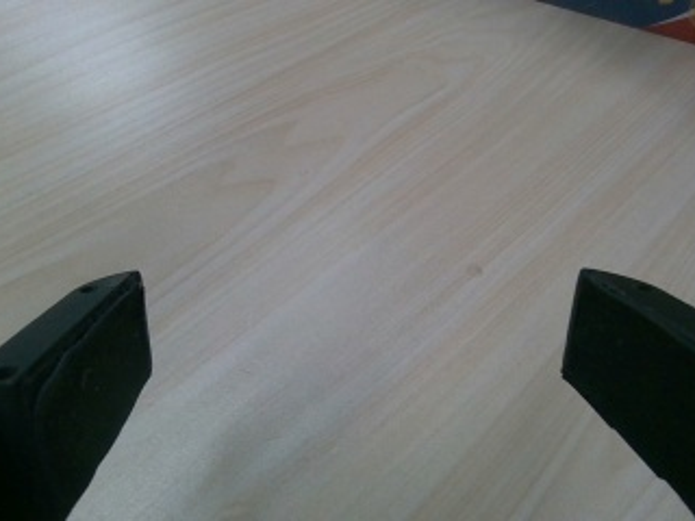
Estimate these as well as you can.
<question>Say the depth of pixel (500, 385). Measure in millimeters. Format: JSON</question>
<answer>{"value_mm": 174}</answer>
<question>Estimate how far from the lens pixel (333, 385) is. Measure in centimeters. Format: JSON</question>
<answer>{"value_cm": 16.6}</answer>
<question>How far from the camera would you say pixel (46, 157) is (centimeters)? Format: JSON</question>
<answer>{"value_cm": 19.6}</answer>
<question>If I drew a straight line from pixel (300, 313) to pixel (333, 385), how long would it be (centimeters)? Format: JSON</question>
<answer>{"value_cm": 2.9}</answer>
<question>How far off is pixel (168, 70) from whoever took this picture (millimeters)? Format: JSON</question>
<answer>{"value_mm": 230}</answer>
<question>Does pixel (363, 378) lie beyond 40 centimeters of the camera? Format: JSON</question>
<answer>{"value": false}</answer>
